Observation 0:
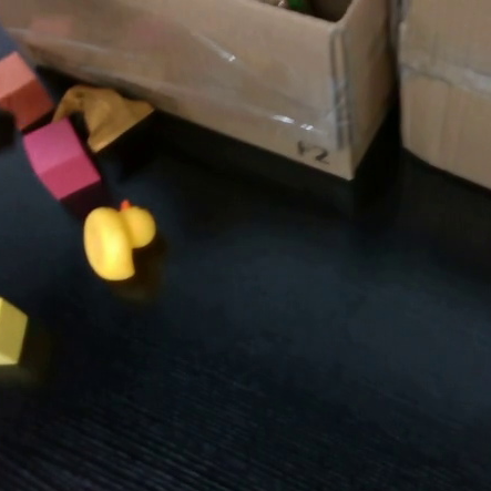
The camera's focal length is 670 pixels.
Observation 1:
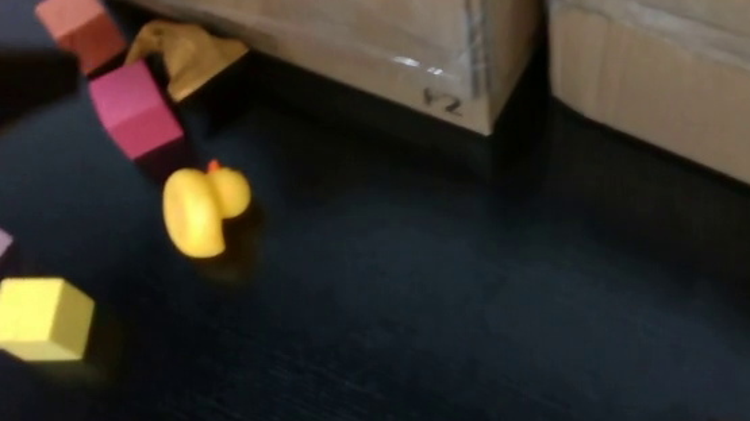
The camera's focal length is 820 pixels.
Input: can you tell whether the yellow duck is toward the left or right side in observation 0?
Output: Left
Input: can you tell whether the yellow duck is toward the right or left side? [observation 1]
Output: Left
